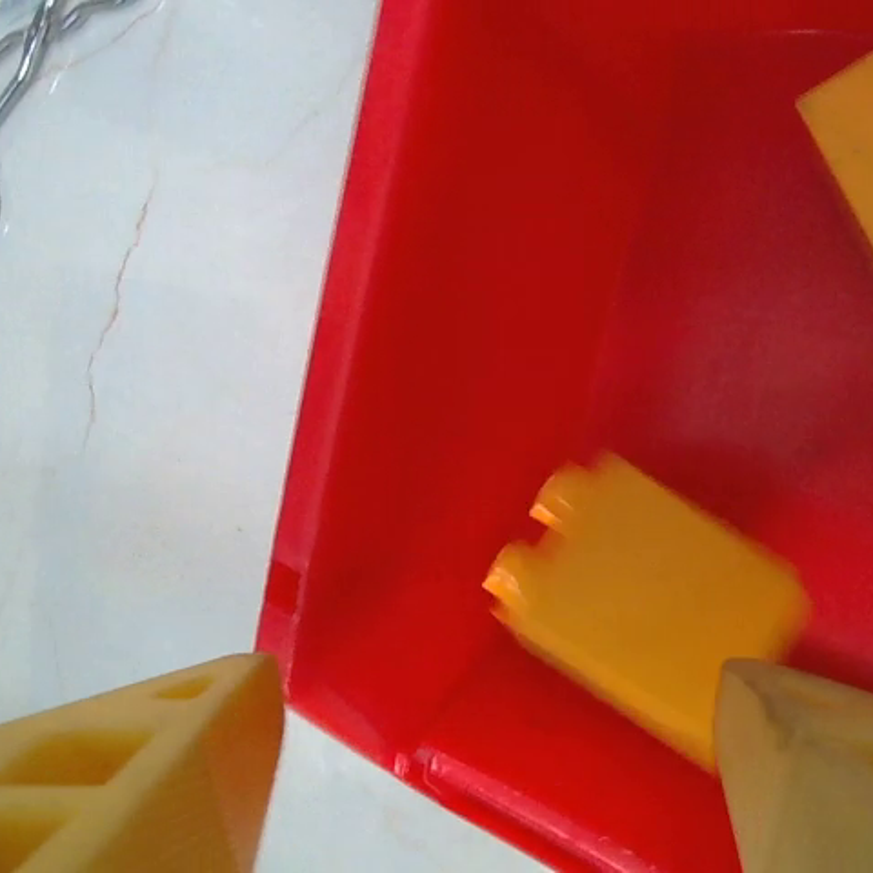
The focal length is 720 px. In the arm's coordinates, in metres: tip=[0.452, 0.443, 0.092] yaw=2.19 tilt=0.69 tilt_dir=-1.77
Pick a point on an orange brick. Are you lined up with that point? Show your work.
Orange brick: pixel (652, 619)
Where the gripper would land if it went straight down: (581, 646)
Gap right in the image ~ 0.011 m
Gap up in the image ~ 0.005 m
Image right, in the arm's axes = (cos(yaw), sin(yaw)) = (cos(2.19), sin(2.19)) = (-0.580, 0.814)
Image up, in the arm's axes = (-sin(yaw), cos(yaw)) = (-0.814, -0.580)
Move = gap right * image right + gap up * image up = 0.011 * (-0.580, 0.814) + 0.005 * (-0.814, -0.580) = (-0.010, 0.006) m
Goal = tip + move = (0.452, 0.443) + (-0.010, 0.006) = (0.442, 0.449) m
Length of the move = sqrt((-0.010)**2 + 0.006**2) = 0.012 m
Lined up (within 0.02 m)? 0.012 < 0.02, so yes
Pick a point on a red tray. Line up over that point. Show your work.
Red tray: pixel (461, 328)
Where the gripper would land if it went straight down: (581, 646)
Gap right in the image ~ -0.016 m
Gap up in the image ~ 0.052 m
Image right, in the arm's axes = (cos(yaw), sin(yaw)) = (cos(2.19), sin(2.19)) = (-0.580, 0.814)
Image up, in the arm's axes = (-sin(yaw), cos(yaw)) = (-0.814, -0.580)
Move = gap right * image right + gap up * image up = -0.016 * (-0.580, 0.814) + 0.052 * (-0.814, -0.580) = (-0.033, -0.043) m
Goal = tip + move = (0.452, 0.443) + (-0.033, -0.043) = (0.419, 0.400) m
Length of the move = sqrt((-0.033)**2 + (-0.043)**2) = 0.054 m
Lined up already (within 0.02 m)? 0.054 >= 0.02, so no
